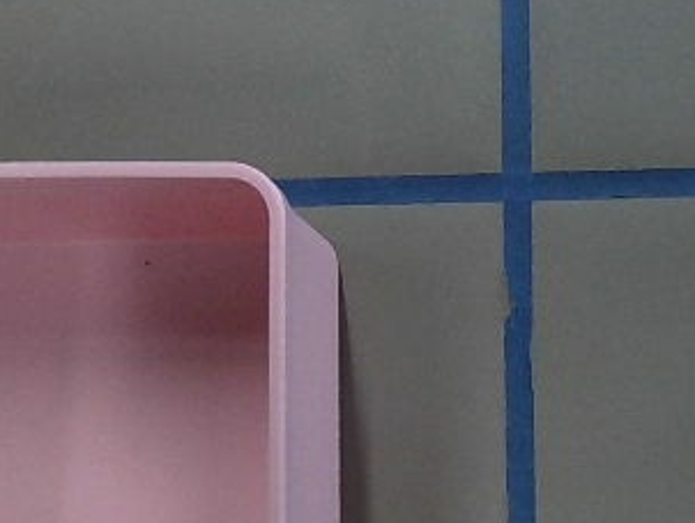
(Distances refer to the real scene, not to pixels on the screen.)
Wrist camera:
Based on this photo, what's the distance between pixel (275, 88) and pixel (109, 291)? Roughly is fine.

Roughly 0.09 m

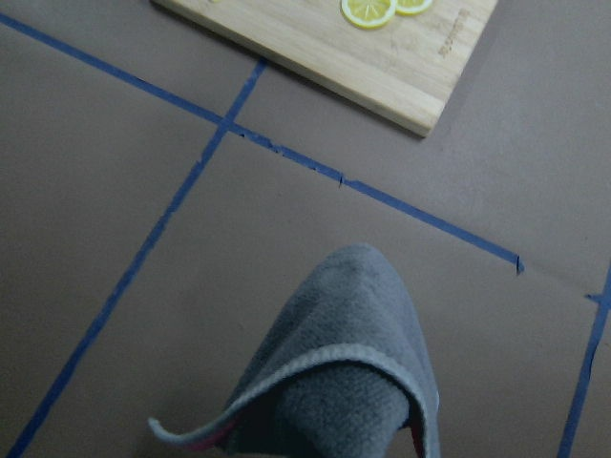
Based on this photo, what's the distance between pixel (590, 301) and pixel (39, 397)? Roughly is fine.

Roughly 0.48 m

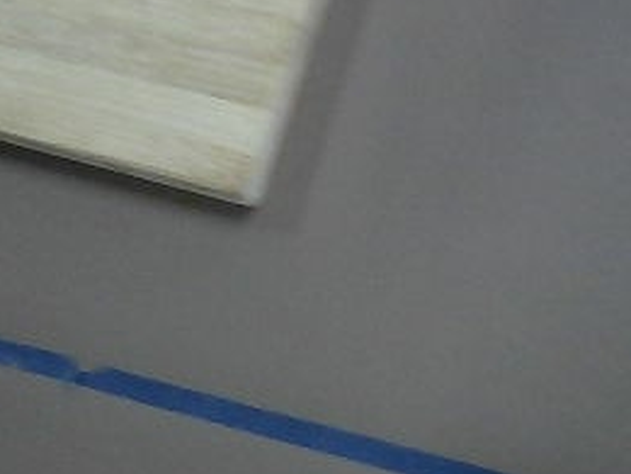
Based on this photo, what's the distance between pixel (139, 195) and pixel (260, 385)? Roughly is fine.

Roughly 0.10 m

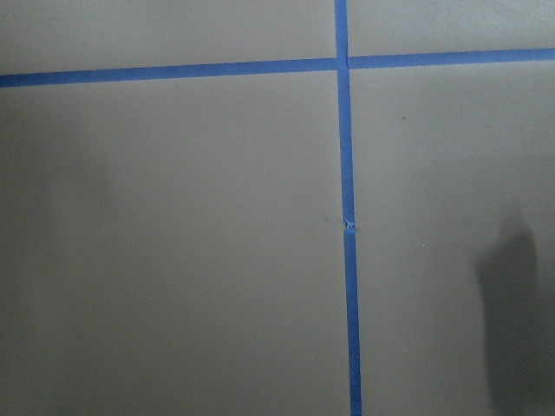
Based on this photo, what's the distance between pixel (498, 334) and pixel (403, 160)? Roughly is fine.

Roughly 0.17 m

